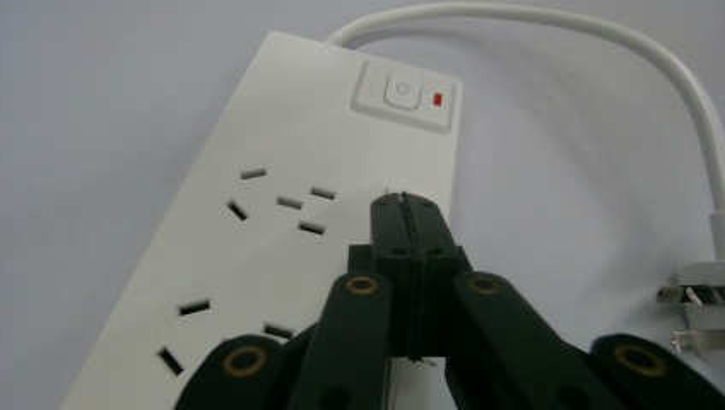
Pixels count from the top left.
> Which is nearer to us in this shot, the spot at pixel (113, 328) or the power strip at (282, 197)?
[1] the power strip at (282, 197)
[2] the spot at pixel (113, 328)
2
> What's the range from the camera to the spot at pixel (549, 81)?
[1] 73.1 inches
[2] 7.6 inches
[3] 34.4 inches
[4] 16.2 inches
2
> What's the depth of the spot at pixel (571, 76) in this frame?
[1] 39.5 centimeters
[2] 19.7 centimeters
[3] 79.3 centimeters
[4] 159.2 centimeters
2
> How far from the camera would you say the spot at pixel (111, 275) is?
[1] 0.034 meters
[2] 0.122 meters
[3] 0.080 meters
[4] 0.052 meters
2
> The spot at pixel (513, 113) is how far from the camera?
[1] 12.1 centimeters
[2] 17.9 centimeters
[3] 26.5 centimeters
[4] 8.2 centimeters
2
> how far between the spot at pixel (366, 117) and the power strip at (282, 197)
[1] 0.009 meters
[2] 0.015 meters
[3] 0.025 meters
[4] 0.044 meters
4
